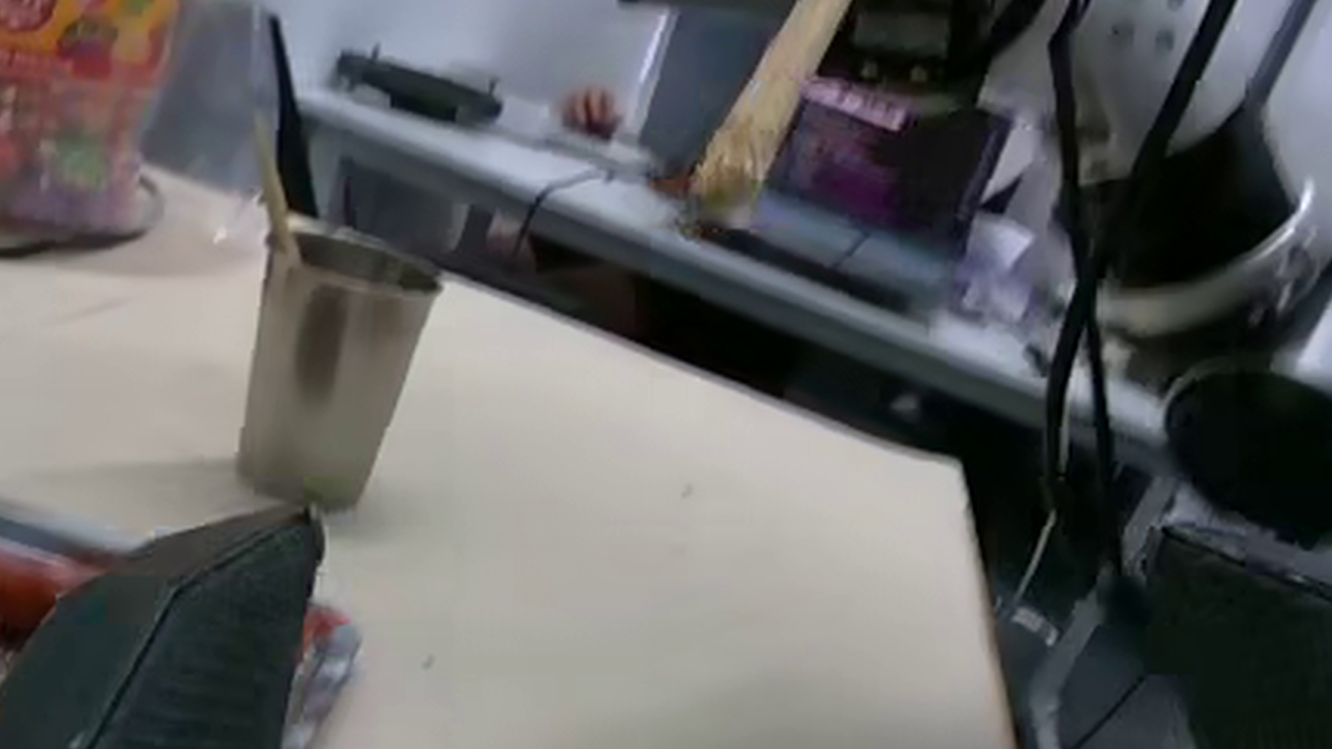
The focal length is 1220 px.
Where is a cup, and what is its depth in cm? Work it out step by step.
Location: (345, 314)
Edges: (254, 342), (399, 396)
Size in pixels = √((399 − 254)² + (396 − 342)²) = 155 px
Actual size ≈ 5.4 cm
Depth = focal length × actual size / size in pixels = 1220 × 5.4 / 155 = 42.5 cm
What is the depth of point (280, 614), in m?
0.093
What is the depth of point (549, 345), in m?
0.704
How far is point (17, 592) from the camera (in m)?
0.305
